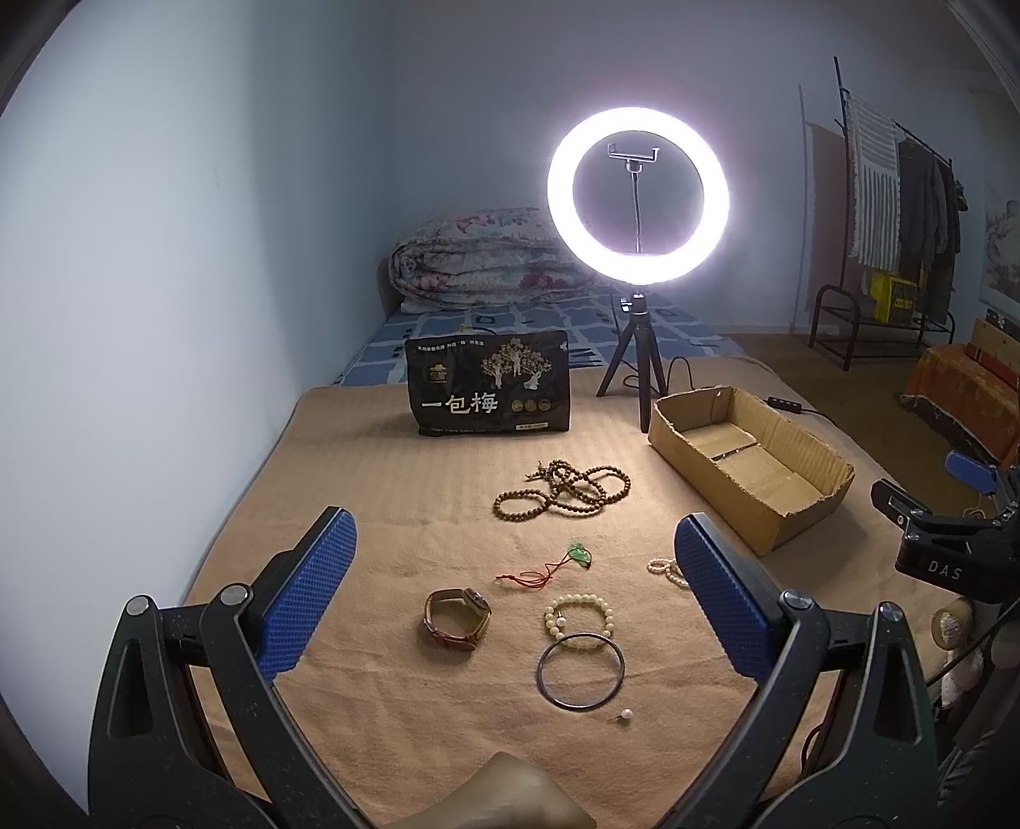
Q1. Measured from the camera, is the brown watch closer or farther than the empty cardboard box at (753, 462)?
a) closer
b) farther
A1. a

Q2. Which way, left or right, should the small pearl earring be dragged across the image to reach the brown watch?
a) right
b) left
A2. b

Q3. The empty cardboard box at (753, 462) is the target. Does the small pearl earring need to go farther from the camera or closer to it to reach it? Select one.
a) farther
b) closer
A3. a

